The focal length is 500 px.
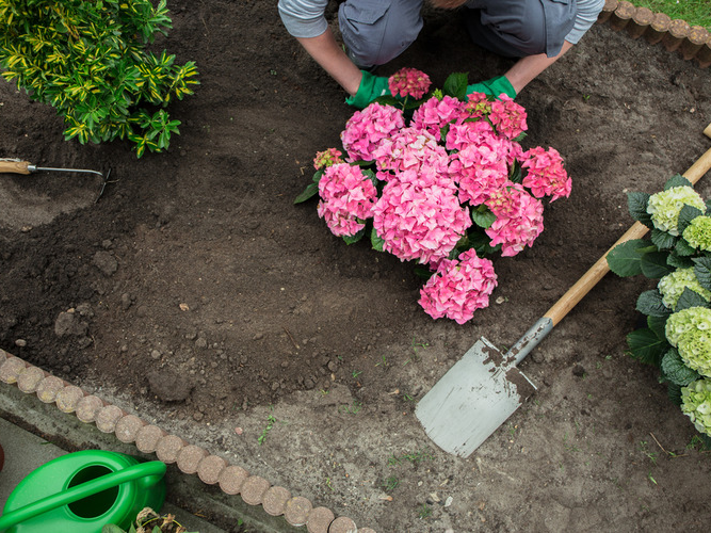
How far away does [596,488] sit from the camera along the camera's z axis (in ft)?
6.78

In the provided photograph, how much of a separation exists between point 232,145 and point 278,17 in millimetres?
768

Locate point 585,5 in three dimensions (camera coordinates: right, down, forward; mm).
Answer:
(986, -1116, 2101)

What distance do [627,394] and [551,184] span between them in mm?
1014

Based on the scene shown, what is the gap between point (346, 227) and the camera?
1989 mm

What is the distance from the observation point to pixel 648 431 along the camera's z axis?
2.12 m

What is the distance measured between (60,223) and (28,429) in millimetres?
951

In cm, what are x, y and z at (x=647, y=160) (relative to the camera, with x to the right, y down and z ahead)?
(148, -54, 248)

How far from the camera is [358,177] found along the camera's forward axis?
1939 mm

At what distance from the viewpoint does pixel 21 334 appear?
222 cm

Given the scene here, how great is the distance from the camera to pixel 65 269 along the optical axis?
2.26 meters

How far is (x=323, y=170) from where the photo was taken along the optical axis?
2.22m

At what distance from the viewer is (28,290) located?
2.25 metres

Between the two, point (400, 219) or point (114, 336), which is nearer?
point (400, 219)

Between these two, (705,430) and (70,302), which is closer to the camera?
(705,430)

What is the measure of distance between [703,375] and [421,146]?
1.28 meters

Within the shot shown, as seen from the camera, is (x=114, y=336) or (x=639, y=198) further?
(x=114, y=336)

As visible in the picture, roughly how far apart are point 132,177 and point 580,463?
239 centimetres

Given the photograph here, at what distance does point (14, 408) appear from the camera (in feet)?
7.57

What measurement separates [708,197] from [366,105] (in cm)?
175

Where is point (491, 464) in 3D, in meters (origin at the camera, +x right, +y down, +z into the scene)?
(0.58, 0.85, 2.11)
